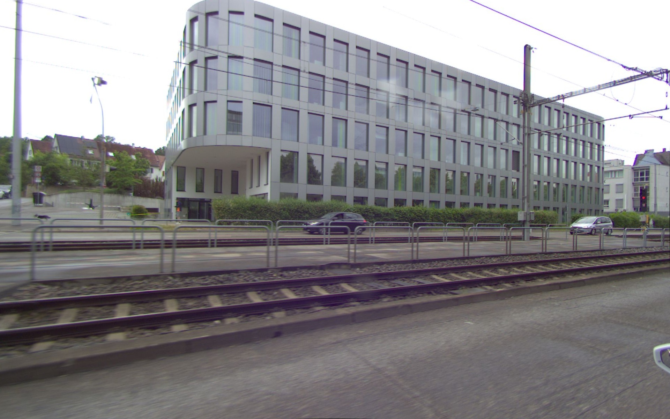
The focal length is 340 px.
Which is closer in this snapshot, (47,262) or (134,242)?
(47,262)

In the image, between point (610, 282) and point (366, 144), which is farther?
point (366, 144)

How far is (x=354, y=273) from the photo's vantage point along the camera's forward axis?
8.27 metres

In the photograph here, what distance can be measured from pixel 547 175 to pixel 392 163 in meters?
29.1

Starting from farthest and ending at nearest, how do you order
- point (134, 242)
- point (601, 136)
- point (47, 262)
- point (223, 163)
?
point (601, 136)
point (223, 163)
point (134, 242)
point (47, 262)

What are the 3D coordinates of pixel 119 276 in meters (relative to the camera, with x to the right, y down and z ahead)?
(-4.08, 1.15, 6.43)

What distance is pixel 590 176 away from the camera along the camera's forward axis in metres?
57.0

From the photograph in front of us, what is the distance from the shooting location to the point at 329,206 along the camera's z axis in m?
26.4

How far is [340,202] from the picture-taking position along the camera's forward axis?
88.5 feet

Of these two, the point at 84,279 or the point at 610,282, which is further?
the point at 610,282

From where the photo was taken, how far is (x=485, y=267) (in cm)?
973

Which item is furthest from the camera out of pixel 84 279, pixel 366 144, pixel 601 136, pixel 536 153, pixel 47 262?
pixel 601 136

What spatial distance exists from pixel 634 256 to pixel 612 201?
7633 cm

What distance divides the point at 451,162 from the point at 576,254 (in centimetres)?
2759

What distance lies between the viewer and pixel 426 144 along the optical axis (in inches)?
1498

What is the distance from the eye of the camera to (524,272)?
9.55 m

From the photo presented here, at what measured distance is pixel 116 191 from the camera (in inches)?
2236

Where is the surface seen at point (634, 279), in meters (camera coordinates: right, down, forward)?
(7.26, 1.58, 8.42)

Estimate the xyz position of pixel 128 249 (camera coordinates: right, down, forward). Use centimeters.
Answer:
(-633, 108, 1042)

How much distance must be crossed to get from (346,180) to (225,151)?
1138 centimetres

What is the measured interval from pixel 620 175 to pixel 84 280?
3669 inches

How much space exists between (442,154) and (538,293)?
3481cm

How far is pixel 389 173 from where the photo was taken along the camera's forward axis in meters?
35.3
